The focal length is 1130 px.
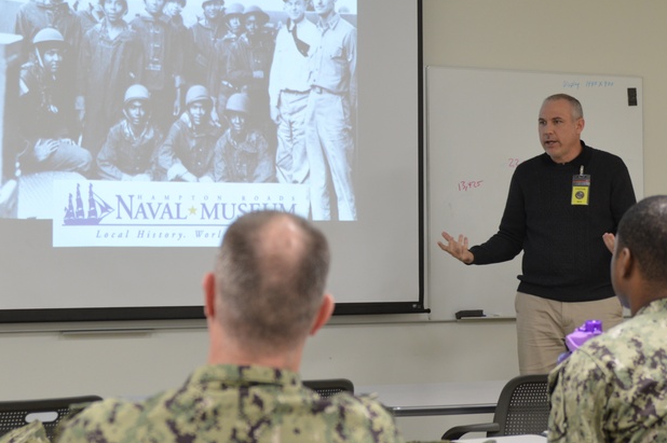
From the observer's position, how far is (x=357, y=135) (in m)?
6.02

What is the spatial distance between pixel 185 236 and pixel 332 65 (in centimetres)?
120

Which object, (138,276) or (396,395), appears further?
(138,276)

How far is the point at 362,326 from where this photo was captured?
6.09m

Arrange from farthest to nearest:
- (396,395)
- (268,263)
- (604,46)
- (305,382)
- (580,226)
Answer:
(604,46) > (580,226) > (396,395) > (305,382) > (268,263)

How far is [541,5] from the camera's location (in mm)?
6498

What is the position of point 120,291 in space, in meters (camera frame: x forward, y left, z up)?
(5.61, 1.04, -0.34)

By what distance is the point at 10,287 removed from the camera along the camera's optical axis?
17.8ft

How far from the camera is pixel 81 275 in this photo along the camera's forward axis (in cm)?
554

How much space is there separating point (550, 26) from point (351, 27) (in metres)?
1.26

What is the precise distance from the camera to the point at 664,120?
6.75 metres

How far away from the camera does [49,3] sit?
18.1ft

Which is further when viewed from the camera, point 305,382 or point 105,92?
point 105,92

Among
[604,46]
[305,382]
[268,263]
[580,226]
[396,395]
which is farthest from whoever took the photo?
[604,46]

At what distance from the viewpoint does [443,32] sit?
6.26 metres

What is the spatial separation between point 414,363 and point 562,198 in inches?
50.9

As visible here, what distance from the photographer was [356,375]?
6090 millimetres

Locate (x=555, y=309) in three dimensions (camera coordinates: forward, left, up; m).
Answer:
(5.55, -1.09, -0.44)

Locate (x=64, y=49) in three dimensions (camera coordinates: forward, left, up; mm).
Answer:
(5546, 1302, 836)

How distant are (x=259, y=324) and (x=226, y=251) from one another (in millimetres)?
153

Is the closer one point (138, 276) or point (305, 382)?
point (305, 382)

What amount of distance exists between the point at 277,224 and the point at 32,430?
1.10m

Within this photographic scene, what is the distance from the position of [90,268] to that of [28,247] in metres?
0.31
